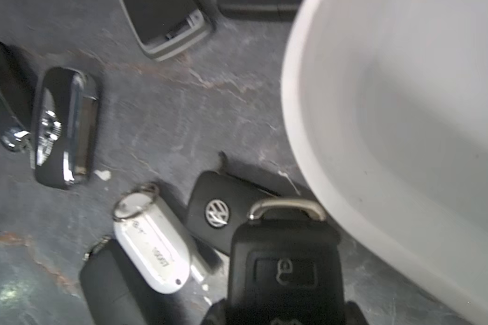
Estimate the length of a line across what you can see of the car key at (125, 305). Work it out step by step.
True size ≈ 3.5 cm
Edges: (94, 321), (155, 291)
Size in the image = sqrt((155 - 94)^2 + (321 - 291)^2) = 68 px
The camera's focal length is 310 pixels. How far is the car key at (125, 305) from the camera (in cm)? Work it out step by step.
Distance from the camera = focal length * true size / size in the image = 310 * 3.5 / 68 = 16.0 cm
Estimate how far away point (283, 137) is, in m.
0.160
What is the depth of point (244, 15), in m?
0.157
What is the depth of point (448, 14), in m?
0.139
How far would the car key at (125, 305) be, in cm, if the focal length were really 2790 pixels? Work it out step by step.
Distance from the camera = focal length * true size / size in the image = 2790 * 3.5 / 68 = 143.6 cm
